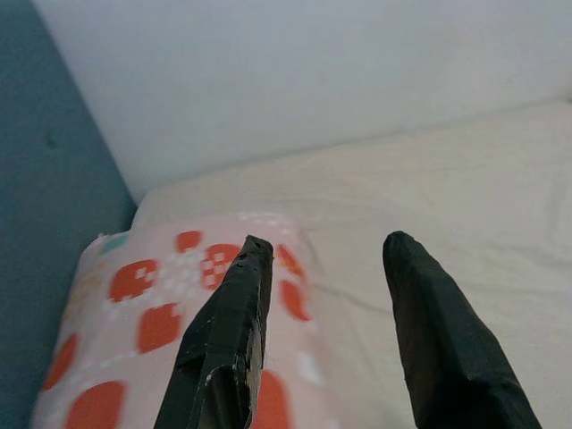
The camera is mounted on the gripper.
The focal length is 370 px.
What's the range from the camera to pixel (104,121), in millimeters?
796 millimeters
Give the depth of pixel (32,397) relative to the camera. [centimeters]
41.3 centimeters
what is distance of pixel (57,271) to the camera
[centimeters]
50.8 centimeters
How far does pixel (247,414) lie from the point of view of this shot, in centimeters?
7.0 centimeters
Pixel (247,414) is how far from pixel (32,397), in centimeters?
47.7 centimeters
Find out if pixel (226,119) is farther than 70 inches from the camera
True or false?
False
